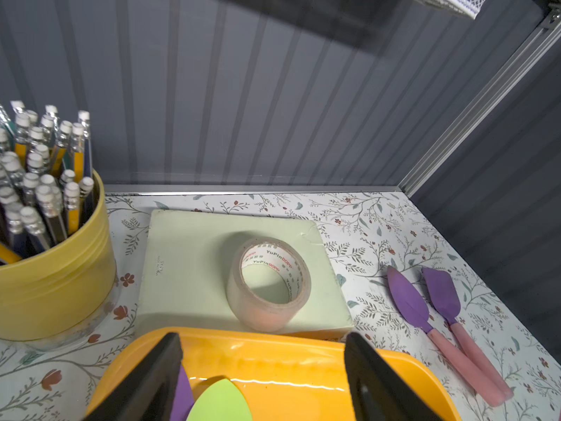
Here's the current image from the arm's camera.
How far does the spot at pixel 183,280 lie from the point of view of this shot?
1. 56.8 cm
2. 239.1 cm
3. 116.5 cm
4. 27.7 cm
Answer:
4
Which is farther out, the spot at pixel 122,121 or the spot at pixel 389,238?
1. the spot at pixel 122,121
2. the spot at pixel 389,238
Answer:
2
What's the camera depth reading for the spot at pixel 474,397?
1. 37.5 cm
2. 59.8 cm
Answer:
1
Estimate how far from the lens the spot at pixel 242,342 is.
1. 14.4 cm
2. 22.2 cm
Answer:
2
